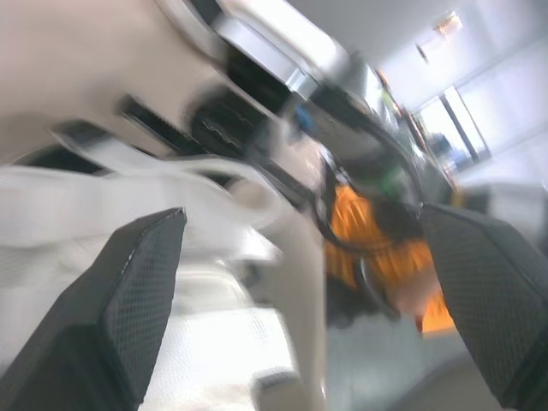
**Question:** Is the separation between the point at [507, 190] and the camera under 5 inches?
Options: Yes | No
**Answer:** No

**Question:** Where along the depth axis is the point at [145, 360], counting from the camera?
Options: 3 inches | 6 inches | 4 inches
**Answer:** 3 inches

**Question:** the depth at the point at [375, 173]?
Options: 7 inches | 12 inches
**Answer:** 12 inches

